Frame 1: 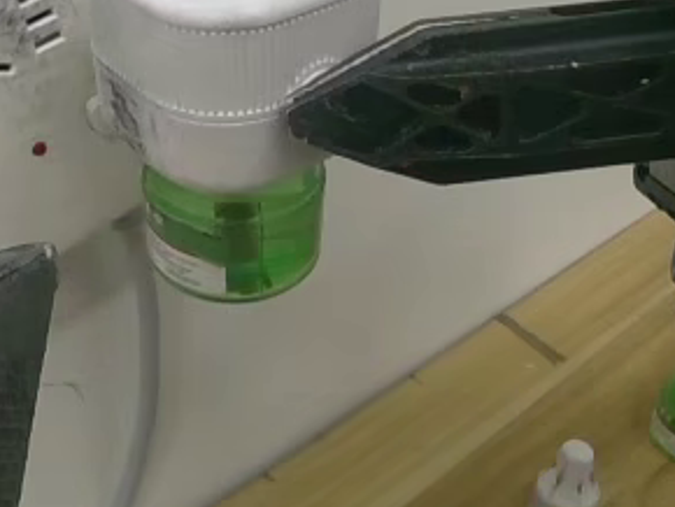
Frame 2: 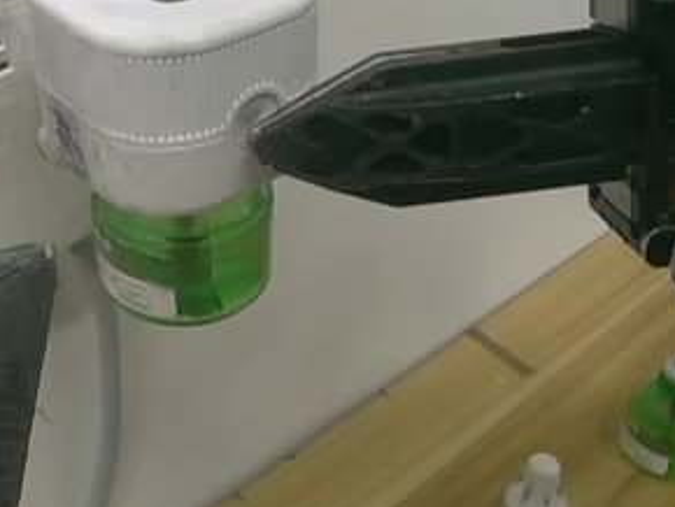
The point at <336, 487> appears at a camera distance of 15.8 in.
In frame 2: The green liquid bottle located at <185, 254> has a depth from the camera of 7.4 in.
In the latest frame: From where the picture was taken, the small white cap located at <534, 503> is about 14.6 in away.
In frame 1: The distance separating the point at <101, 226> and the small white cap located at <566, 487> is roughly 8.9 in.
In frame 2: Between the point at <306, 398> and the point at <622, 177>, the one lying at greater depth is the point at <306, 398>.
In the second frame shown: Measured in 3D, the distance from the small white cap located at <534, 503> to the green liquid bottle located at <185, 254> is 9.2 in.
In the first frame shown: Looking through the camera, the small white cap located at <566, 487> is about 14.5 in away.
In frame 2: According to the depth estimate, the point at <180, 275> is 7.5 in from the camera.
